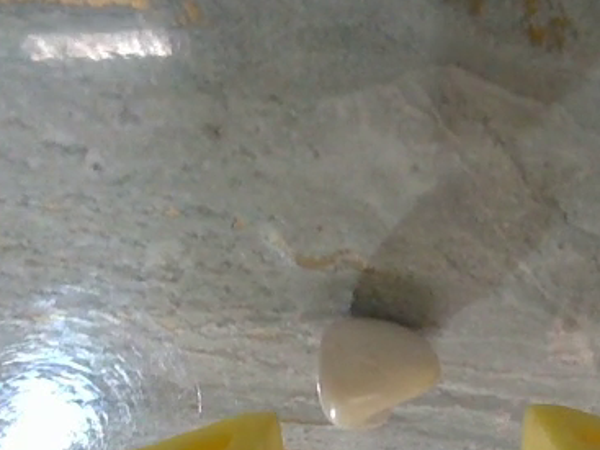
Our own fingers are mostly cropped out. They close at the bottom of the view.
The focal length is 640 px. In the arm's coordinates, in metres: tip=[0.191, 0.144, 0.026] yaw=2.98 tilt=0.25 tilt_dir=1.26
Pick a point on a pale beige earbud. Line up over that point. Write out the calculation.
Pale beige earbud: at (378, 364)
Where the gripper would land: (405, 388)
Error right in the image: about -0.004 m
Error up in the image: about 0.004 m
Image right, in the arm's axes = (cos(yaw), sin(yaw)) = (cos(2.98), sin(2.98)) = (-0.987, 0.161)
Image up, in the arm's axes = (-sin(yaw), cos(yaw)) = (-0.161, -0.987)
Move = error right * image right + error up * image up = -0.004 * (-0.987, 0.161) + 0.004 * (-0.161, -0.987) = (0.003, -0.005) m
Target = tip + move = (0.191, 0.144) + (0.003, -0.005) = (0.194, 0.139) m
Distance to move = sqrt(0.003^2 + (-0.005)^2) = 0.006 m
Lined up to begin with (within 0.02 m)? 0.006 < 0.02, so yes
